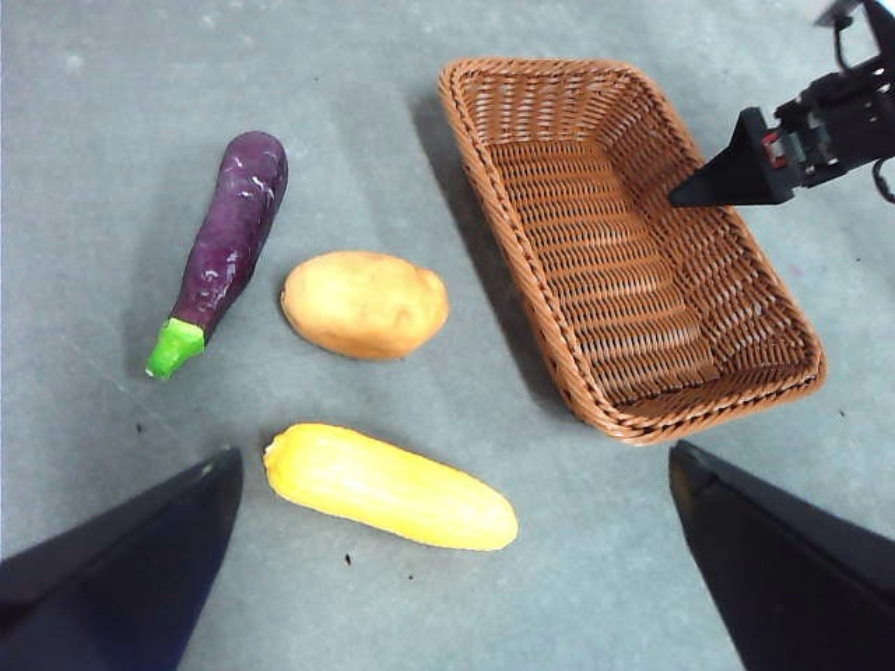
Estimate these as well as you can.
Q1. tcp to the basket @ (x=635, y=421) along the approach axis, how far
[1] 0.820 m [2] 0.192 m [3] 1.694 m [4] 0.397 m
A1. 2

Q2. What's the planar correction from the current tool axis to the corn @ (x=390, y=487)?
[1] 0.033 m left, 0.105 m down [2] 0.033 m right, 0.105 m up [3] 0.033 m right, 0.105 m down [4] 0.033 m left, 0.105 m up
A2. 1

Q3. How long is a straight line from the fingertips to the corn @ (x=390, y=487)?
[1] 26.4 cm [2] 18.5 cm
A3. 2

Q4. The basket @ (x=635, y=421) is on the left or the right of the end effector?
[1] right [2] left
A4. 1

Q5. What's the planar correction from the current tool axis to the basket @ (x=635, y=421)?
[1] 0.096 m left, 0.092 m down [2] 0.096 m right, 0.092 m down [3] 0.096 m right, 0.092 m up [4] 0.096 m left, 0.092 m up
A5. 2

